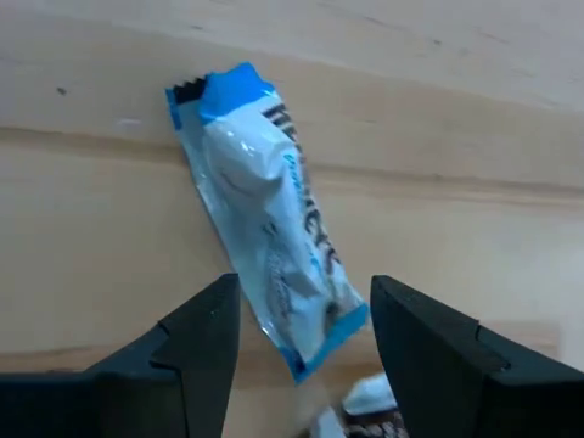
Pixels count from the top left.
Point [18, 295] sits 3.8 in from the camera.
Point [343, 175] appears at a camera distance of 5.1 in.
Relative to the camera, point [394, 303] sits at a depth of 3.5 in.
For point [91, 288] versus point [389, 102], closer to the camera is point [91, 288].
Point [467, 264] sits 6.1 in from the camera.
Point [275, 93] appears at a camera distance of 4.3 in.
